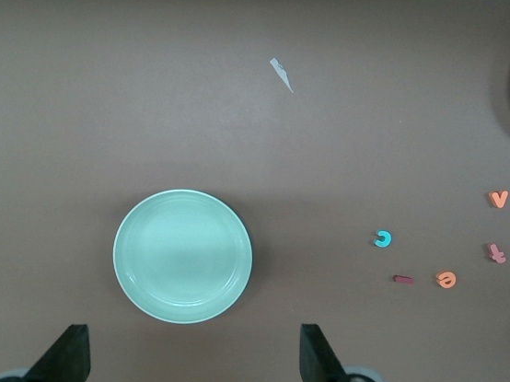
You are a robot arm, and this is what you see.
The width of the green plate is 0.197 m.
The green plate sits 0.525 m from the camera.
